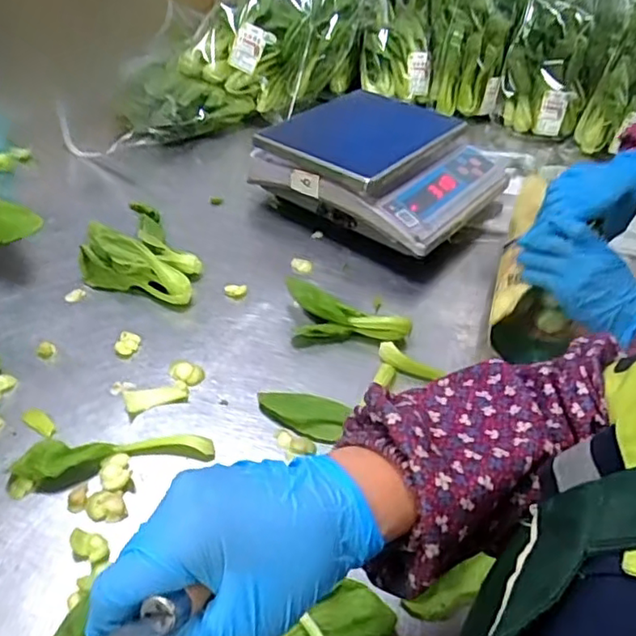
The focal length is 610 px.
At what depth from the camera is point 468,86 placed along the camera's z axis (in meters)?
1.172

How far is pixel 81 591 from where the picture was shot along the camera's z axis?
0.465 m

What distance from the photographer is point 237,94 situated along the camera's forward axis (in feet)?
3.460

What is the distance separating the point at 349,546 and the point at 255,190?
733 mm

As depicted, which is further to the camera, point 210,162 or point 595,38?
point 595,38

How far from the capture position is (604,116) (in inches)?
44.22

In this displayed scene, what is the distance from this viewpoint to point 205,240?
0.860 metres

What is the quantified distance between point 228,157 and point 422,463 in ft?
2.710

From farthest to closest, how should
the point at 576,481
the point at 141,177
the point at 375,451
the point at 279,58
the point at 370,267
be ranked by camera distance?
the point at 279,58
the point at 141,177
the point at 370,267
the point at 375,451
the point at 576,481

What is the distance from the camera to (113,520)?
0.526 metres

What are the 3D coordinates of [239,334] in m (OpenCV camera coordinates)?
(-0.093, 0.020, 0.722)

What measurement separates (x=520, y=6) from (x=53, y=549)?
1.172m

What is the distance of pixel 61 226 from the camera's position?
823 millimetres

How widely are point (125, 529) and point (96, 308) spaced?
30.4 cm

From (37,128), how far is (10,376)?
544mm

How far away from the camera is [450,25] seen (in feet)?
3.720

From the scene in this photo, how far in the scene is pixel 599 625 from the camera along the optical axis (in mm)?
195

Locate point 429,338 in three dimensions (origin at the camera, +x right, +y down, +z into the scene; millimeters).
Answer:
(134, 25, 733)

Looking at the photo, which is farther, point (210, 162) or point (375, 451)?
point (210, 162)

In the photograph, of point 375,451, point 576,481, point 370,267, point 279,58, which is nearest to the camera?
point 576,481

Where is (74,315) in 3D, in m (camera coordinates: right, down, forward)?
(-0.287, -0.002, 0.717)

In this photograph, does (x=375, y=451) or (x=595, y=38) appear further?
(x=595, y=38)

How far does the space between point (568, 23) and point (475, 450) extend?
3.606ft
